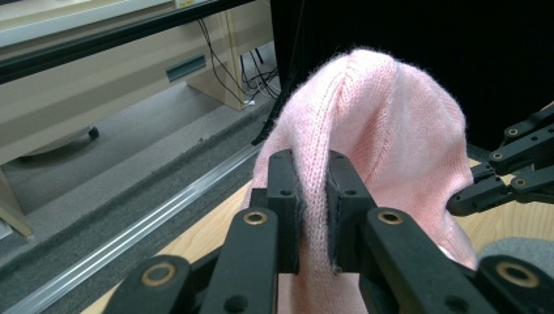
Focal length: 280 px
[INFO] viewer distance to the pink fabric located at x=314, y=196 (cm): 9
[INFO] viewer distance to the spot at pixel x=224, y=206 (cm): 45
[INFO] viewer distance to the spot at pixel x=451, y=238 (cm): 20
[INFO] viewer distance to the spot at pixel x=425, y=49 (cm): 111
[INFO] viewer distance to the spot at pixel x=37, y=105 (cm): 98
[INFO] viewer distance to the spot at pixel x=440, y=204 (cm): 20
